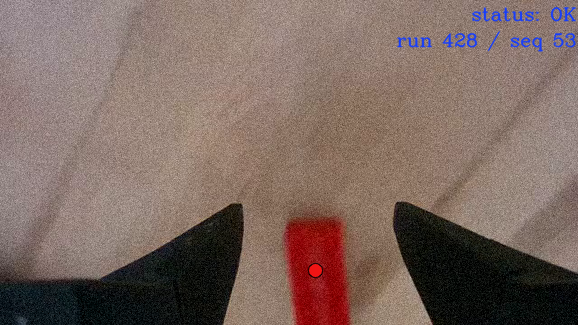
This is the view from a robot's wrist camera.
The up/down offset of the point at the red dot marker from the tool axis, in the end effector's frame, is 5.5 centimetres down.
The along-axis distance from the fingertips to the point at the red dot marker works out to 3.6 centimetres.
